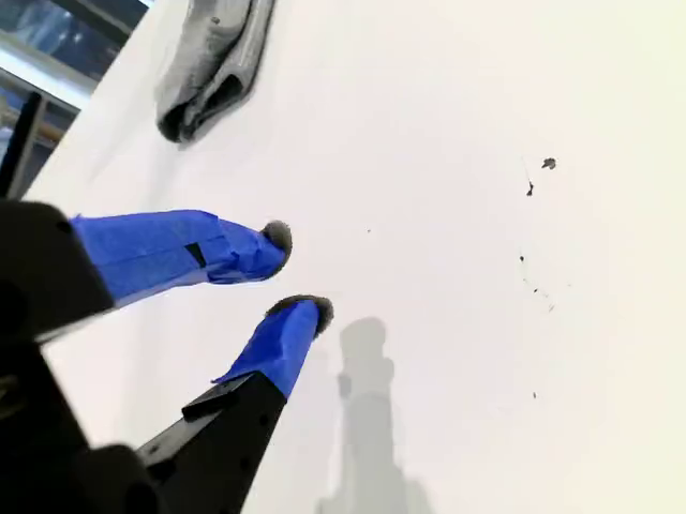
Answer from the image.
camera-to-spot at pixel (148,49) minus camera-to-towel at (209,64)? Just about 206 millimetres.
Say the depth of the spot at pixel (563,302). Close to 126 millimetres.
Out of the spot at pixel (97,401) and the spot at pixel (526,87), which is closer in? The spot at pixel (526,87) is in front.
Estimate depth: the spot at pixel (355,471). The spot at pixel (355,471) sits about 152 millimetres away.
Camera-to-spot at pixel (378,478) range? Close to 146 millimetres.
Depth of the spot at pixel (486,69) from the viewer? It's about 177 millimetres away.
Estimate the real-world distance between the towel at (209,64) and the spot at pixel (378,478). Somewhere around 307 millimetres.
